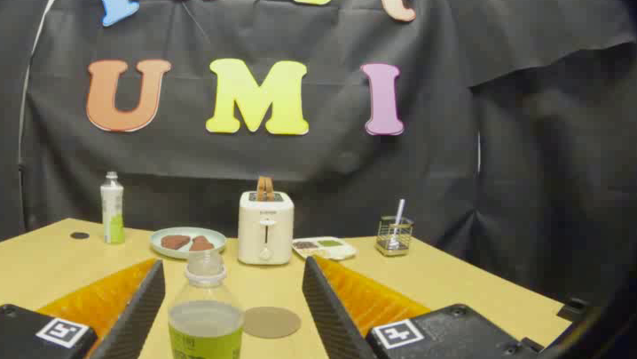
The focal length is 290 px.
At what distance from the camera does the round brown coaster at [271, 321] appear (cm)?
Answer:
38.2
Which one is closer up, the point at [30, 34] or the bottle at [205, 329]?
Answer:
bottle at [205, 329]
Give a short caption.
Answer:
A gripper reaches over a table with bottles, a plate and a toaster in front of a black curtain.
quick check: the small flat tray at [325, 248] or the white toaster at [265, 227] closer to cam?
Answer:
white toaster
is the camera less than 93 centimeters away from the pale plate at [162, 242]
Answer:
Yes.
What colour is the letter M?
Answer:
The letter M is yellow.
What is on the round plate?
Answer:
Brown lumps of food are on the round plate.
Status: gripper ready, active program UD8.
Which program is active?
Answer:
UD8
